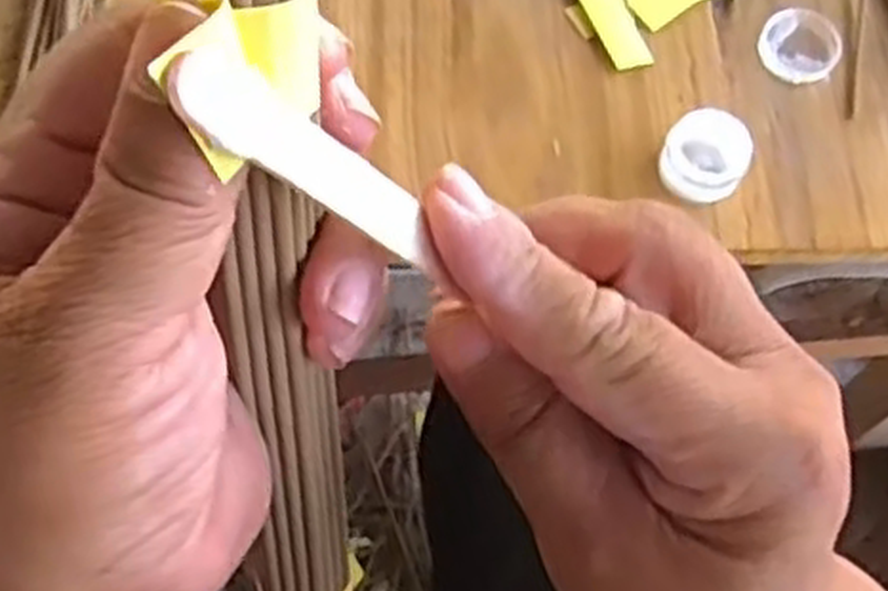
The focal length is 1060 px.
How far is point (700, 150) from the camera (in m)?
0.466
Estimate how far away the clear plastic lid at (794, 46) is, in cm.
51.8
